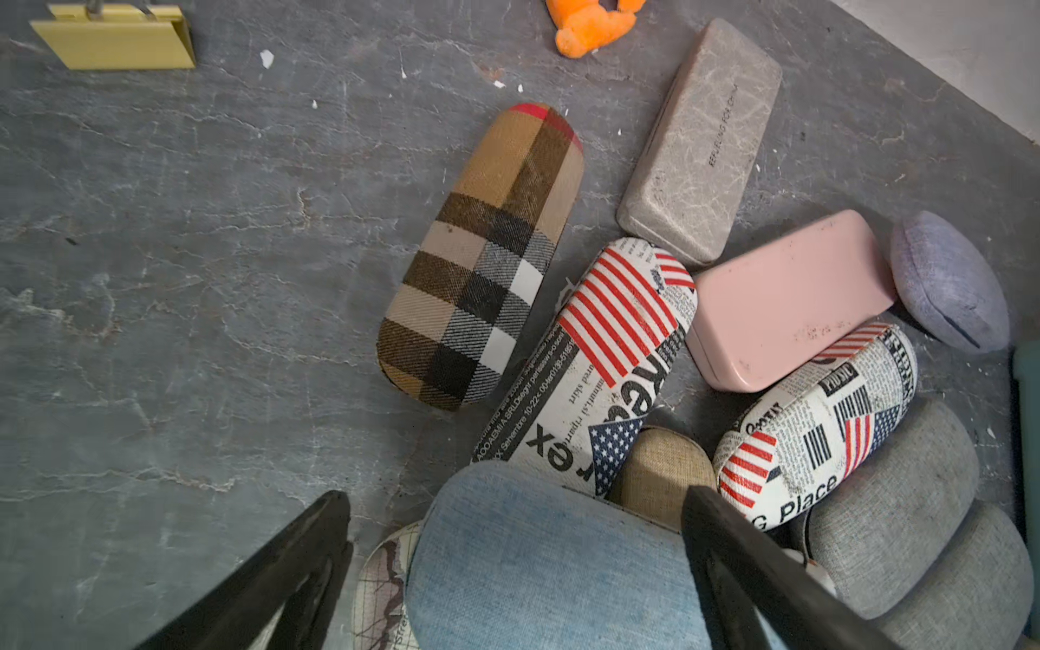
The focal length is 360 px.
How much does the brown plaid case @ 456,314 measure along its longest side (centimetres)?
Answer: approximately 15.8 cm
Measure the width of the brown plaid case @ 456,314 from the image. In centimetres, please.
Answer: approximately 5.8 cm
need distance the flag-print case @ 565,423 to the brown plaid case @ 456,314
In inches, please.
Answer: approximately 2.6 in
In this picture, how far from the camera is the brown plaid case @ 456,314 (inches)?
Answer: approximately 6.3 in
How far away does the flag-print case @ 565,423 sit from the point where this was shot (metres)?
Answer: approximately 0.164 m
